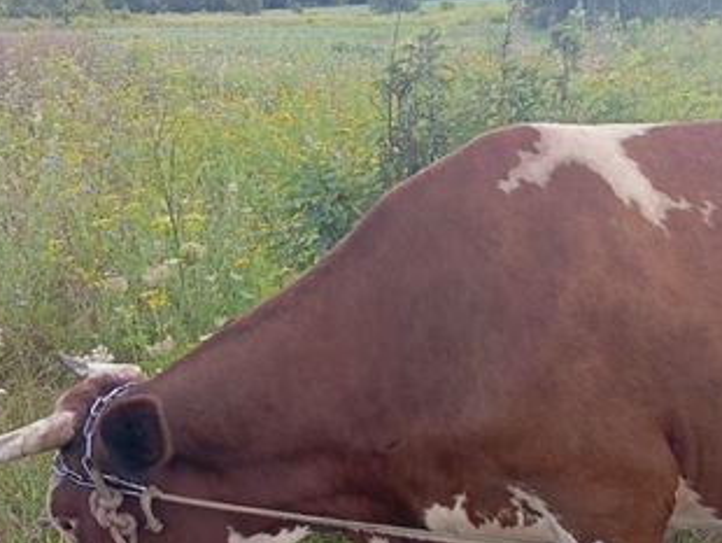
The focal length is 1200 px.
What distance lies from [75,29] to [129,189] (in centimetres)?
1697

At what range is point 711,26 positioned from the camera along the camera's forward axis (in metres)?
23.5

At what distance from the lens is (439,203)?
3.36m

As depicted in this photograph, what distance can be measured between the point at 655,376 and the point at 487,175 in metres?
0.73

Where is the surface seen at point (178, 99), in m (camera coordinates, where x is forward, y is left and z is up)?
(11.54, 1.63, 1.56)

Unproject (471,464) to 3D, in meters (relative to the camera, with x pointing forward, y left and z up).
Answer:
(3.22, -0.30, -0.52)

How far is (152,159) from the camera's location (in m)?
8.31

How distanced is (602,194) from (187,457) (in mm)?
1396

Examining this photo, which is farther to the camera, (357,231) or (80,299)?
(80,299)

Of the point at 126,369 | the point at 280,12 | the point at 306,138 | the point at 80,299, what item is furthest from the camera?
the point at 280,12

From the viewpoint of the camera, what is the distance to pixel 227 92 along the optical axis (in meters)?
12.8

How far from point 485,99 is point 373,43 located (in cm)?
1664

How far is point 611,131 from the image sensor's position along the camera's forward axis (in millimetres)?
3545

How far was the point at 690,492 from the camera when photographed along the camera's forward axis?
332 cm

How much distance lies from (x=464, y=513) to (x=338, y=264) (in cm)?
79

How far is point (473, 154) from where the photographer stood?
3.43m

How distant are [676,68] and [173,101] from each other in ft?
19.3

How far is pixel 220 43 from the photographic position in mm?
23324

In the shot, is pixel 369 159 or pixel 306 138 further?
pixel 306 138

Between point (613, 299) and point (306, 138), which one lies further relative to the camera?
point (306, 138)

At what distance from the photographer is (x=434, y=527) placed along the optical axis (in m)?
3.45

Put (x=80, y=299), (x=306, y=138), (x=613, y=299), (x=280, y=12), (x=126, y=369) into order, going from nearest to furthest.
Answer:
1. (x=613, y=299)
2. (x=126, y=369)
3. (x=80, y=299)
4. (x=306, y=138)
5. (x=280, y=12)

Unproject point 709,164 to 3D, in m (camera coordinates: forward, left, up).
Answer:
(3.39, -1.00, 0.31)
